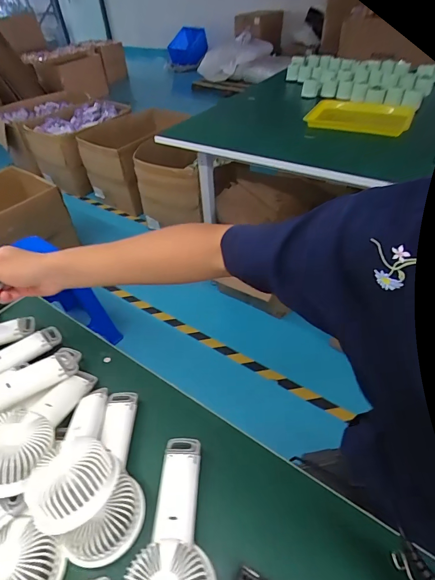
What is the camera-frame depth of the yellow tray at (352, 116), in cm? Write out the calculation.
Opposite edges: (306, 114), (411, 124)
Real size across the view: about 38.4 cm
Size in pixels = sqrt((411 - 306)^2 + (124 - 114)^2) = 105 px
Focal length: about 340 px
Depth = focal length * real size / size in pixels = 340 * 38.4 / 105 = 124.3 cm
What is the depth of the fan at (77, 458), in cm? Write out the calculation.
Opposite edges: (106, 396), (28, 512)
Real size across the view: about 16.4 cm
Size in pixels = sqrt((106 - 28)^2 + (512 - 396)^2) = 140 px
Depth = focal length * real size / size in pixels = 340 * 16.4 / 140 = 39.8 cm
